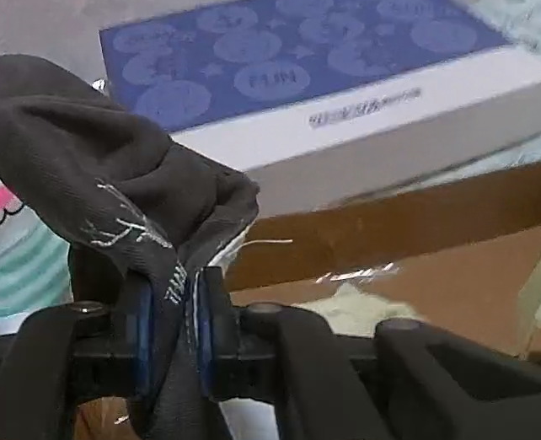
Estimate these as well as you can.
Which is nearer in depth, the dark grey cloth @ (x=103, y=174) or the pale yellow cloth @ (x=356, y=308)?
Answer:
the dark grey cloth
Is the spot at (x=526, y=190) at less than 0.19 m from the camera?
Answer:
no
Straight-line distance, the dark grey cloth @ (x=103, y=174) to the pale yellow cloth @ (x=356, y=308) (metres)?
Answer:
0.232 m
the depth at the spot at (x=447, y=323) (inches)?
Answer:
15.4 in
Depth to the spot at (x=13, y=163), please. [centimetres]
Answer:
14.7 cm
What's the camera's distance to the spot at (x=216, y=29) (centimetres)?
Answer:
58.3 cm
